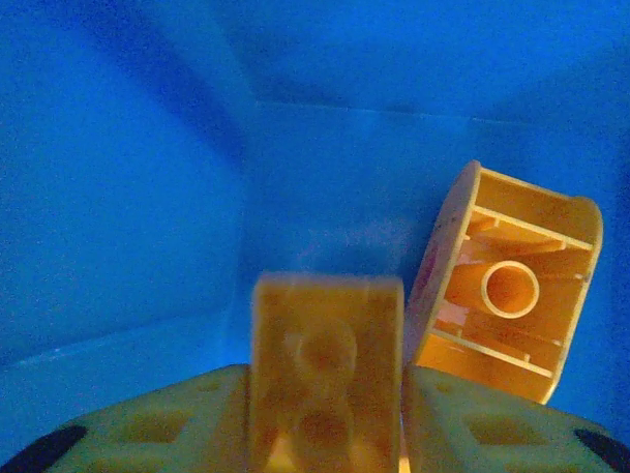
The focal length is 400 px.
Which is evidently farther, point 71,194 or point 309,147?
point 309,147

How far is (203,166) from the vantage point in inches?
4.19

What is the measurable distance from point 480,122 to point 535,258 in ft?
0.161

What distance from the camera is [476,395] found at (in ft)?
0.239

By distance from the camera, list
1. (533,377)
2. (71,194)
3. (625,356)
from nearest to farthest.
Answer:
(71,194), (533,377), (625,356)

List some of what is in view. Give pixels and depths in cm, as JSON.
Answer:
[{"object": "hollow-side-up orange brick", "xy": [508, 288], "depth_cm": 10.2}]

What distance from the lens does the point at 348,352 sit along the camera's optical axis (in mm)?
81

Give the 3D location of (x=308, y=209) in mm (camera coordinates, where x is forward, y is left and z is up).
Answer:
(140, 2, 9)

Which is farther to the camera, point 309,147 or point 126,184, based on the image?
point 309,147

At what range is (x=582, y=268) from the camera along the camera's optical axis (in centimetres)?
9.3

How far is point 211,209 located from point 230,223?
0.64 inches

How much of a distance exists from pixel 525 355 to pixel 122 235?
9.4 cm

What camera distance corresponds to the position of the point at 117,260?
0.076 metres

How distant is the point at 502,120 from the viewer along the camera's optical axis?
0.420 feet

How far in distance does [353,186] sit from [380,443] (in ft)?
0.272

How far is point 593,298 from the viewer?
0.413 ft

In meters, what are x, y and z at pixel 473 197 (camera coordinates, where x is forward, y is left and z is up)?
(0.097, -0.038, 0.010)

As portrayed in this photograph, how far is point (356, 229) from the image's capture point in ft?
0.450
